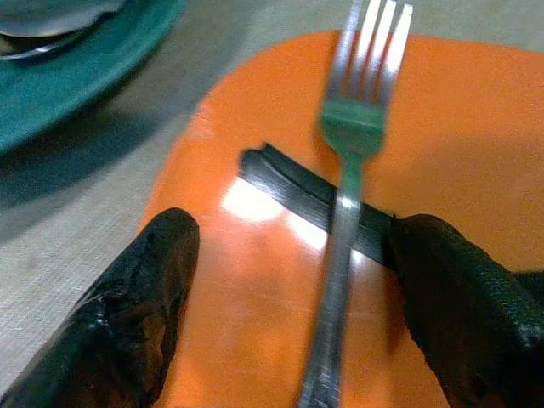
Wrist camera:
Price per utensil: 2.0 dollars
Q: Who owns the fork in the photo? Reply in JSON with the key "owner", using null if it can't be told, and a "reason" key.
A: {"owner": null, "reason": "The photo can't show who owns the fork."}
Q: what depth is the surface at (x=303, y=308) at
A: 9.1 centimetres
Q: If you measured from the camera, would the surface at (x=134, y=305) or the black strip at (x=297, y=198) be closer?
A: the surface at (x=134, y=305)
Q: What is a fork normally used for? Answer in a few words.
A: Picking up and eating food
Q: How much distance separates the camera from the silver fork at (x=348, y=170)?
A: 10.8 centimetres
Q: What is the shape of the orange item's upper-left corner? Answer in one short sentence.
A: The corner is rounded.
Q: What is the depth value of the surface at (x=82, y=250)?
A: 10.5 centimetres
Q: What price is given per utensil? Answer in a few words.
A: 2.0 dollars
